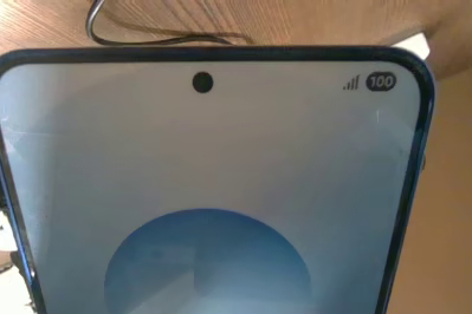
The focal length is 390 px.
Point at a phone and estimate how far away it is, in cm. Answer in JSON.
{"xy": [211, 165], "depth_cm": 6.8}
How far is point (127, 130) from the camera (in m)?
0.066
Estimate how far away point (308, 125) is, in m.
0.064
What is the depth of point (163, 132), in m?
0.066
